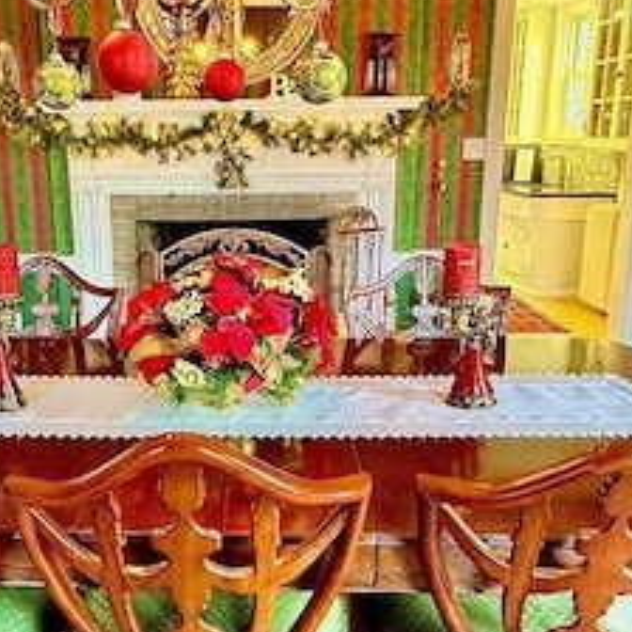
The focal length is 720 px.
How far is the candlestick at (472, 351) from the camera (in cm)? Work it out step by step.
Endpoints: (471, 296), (470, 409)
Real size ≈ 24.5 cm
Apparent size = √((471 - 470)² + (409 - 296)²) = 113 px
Depth = focal length × real size / apparent size = 720 × 24.5 / 113 = 156.1 cm
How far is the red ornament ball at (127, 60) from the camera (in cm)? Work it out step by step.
Endpoints: (125, 25), (125, 96)
Real size ≈ 16.1 cm
Apparent size = 96 - 25 = 71 px
Depth = focal length × real size / apparent size = 720 × 16.1 / 71 = 163.3 cm
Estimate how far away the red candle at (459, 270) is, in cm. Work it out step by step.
Endpoints: (461, 241), (461, 298)
Real size ≈ 12.8 cm
Apparent size = 298 - 241 = 57 px
Depth = focal length × real size / apparent size = 720 × 12.8 / 57 = 161.7 cm
